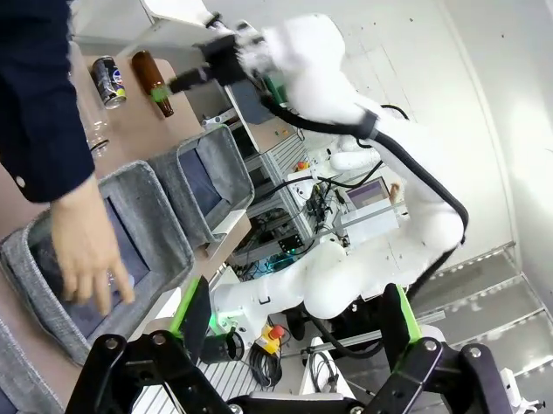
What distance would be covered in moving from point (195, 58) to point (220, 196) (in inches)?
108.47

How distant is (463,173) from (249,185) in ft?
10.082

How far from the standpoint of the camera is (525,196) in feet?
7.660

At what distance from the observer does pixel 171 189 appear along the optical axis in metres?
0.621

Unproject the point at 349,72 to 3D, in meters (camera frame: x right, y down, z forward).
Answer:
(0.788, -1.468, 3.180)

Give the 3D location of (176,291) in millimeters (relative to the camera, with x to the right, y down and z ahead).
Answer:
(-167, 140, 498)

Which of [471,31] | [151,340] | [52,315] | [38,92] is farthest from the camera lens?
[471,31]

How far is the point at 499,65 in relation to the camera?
223.1 centimetres

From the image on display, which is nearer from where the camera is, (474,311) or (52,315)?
(52,315)

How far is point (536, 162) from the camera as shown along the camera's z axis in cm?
205.8

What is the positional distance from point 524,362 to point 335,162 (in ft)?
6.795

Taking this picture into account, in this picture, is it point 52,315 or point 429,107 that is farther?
point 429,107

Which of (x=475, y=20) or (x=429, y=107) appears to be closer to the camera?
(x=475, y=20)

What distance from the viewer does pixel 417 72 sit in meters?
2.978

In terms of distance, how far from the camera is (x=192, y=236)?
2.167 feet

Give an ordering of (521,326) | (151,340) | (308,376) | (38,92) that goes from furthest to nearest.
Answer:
(521,326) > (308,376) > (38,92) > (151,340)

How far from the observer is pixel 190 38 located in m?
2.898

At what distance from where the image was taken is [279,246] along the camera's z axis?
7.019 ft

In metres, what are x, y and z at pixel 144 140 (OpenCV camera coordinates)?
(-0.306, -0.156, 0.683)

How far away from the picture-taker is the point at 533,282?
2.211 m

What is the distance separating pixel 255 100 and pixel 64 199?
5.080 feet

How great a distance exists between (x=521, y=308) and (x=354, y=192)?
181.7cm

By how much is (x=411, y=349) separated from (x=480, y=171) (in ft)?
12.012
